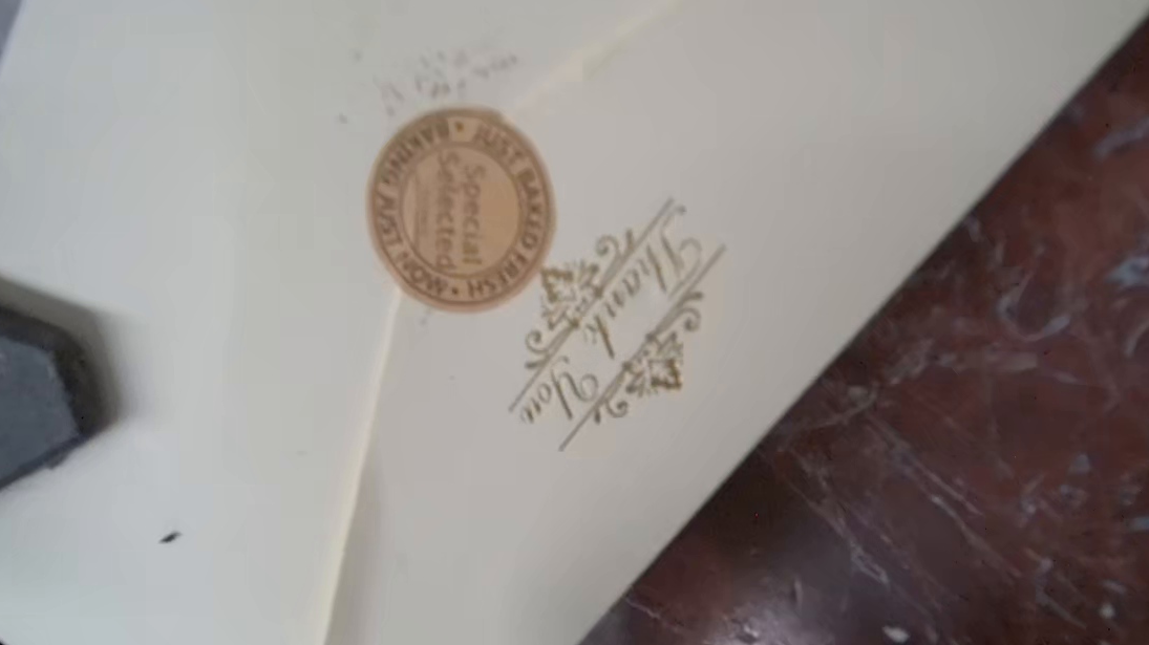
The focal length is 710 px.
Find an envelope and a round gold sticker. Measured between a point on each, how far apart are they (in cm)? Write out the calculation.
Envelope: pixel (502, 105), depth ≈ 8.9 cm
Round gold sticker: pixel (460, 196), depth ≈ 9.3 cm
Offset across the image ≈ 1.1 cm
Depth offset = 9.3 - 8.9 = 0.4 cm
Total distance = √(offset across the image² + depth offset²) = √(1.1² + 0.4²) = 1.2 cm
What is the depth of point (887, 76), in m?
0.09
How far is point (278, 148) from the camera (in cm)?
9.3
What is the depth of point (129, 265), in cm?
9.9
